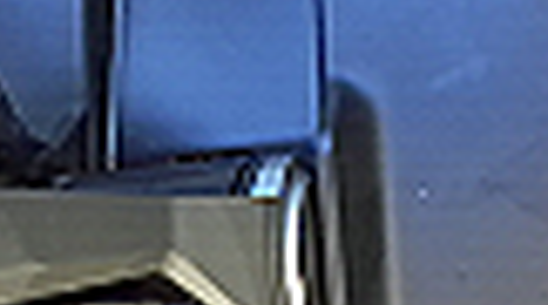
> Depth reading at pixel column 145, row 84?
Close to 47 centimeters.
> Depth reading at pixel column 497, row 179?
Close to 37 centimeters.
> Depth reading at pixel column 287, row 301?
Close to 32 centimeters.
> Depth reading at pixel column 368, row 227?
Close to 38 centimeters.
